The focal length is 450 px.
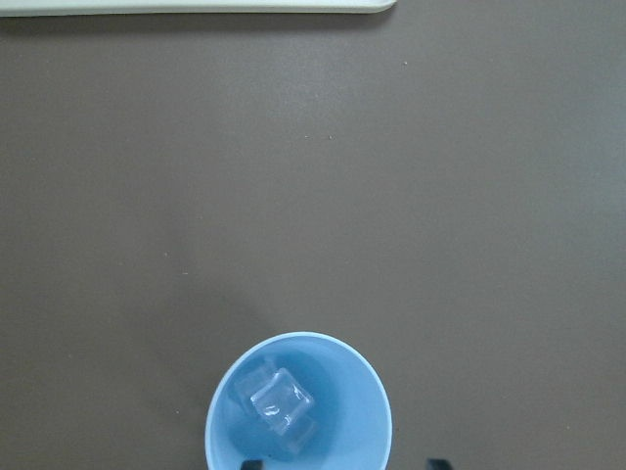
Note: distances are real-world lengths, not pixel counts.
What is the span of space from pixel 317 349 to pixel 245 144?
146 mm

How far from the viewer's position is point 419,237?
12.10 inches

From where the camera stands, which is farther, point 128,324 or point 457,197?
point 457,197

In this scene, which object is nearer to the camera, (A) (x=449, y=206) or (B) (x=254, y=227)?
(B) (x=254, y=227)

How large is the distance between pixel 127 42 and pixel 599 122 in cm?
36.1

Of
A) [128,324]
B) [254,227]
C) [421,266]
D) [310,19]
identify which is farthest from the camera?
[310,19]

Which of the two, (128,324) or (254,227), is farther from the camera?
(254,227)

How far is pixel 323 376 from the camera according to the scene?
0.785 feet

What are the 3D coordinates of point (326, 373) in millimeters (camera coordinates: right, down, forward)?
(7, 70, 233)

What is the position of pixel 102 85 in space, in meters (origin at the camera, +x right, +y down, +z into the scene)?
(-0.130, -0.094, 0.280)

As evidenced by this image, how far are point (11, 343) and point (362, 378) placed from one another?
18.4 cm

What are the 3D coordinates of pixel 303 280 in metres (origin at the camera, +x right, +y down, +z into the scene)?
(-0.006, 0.027, 0.282)

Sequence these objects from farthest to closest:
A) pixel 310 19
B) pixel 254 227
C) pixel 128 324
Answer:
pixel 310 19 > pixel 254 227 > pixel 128 324

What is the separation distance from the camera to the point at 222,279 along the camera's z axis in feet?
0.888

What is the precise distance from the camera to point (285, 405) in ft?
0.835

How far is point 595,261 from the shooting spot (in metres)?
0.337

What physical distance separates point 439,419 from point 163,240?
7.89 inches

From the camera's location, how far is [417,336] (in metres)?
0.291

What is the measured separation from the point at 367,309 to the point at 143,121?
0.597ft

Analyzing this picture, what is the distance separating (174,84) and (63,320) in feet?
0.515

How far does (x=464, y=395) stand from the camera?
0.289m

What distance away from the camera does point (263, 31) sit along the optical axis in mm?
315

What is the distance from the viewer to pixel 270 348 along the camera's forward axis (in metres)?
0.210
